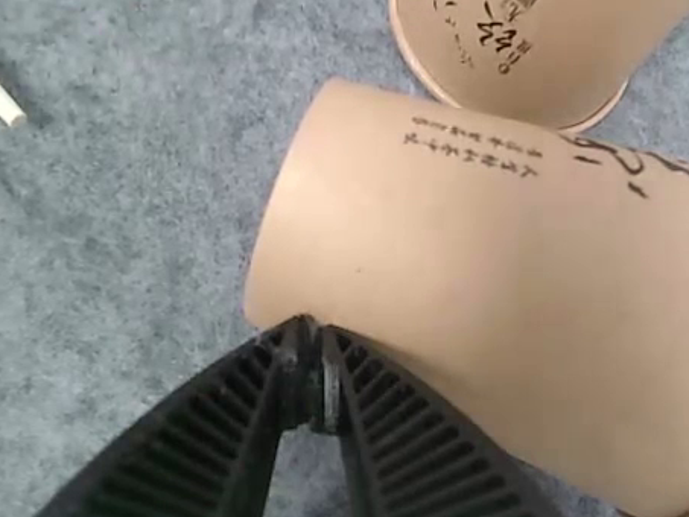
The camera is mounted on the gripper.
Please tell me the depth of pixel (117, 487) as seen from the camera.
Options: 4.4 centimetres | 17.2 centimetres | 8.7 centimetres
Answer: 8.7 centimetres
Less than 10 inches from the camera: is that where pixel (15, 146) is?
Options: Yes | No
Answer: Yes
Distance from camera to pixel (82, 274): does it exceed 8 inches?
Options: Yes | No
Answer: No
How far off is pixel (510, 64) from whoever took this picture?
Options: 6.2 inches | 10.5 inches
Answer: 6.2 inches
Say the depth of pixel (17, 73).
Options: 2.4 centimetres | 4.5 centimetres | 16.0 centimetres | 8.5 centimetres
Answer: 16.0 centimetres
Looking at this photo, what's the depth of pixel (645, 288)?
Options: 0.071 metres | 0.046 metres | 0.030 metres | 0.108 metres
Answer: 0.108 metres
